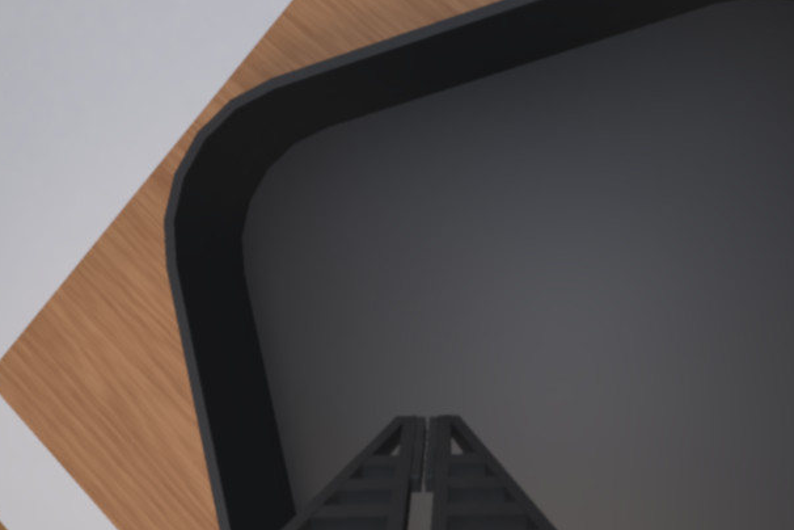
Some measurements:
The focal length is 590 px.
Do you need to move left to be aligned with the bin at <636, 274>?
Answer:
No.
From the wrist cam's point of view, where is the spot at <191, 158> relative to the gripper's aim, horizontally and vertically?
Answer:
Left: 95 mm; up: 28 mm.
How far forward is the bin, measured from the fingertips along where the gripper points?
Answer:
117 mm.
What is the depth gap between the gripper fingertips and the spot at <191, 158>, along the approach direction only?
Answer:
119 mm.
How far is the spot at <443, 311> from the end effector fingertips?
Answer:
127 mm.
